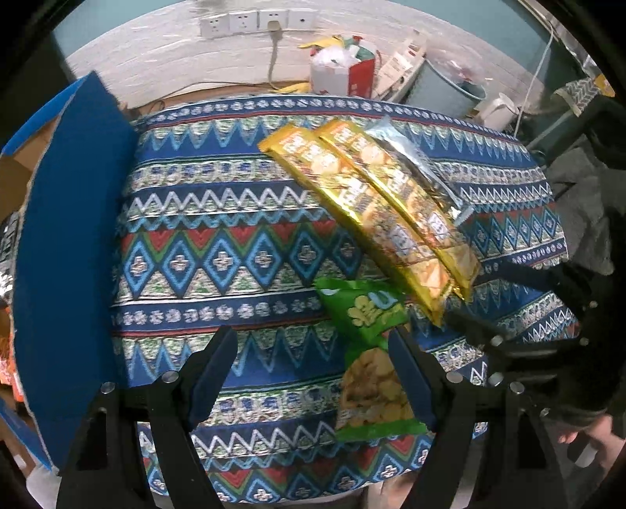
which one closer to camera, pixel (361,149) or pixel (454,80)? Answer in JSON. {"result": "pixel (361,149)"}
Does the camera see pixel (311,371) at a greater distance than the silver packet at (414,165)? Answer in JSON. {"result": false}
Pick the nearer of pixel (184,83) and pixel (395,123). Answer in JSON. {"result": "pixel (395,123)"}
i need the depth for pixel (121,207)
Measure in cm. Answer in JSON. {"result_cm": 16.7}
What is the distance between the camera and pixel (227,334) (cm)? Answer in JSON. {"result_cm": 9.9}
Determine the distance from pixel (454,80) to the silver packet at (414,165). Measure in cm. Answer in JSON. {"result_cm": 58.2}
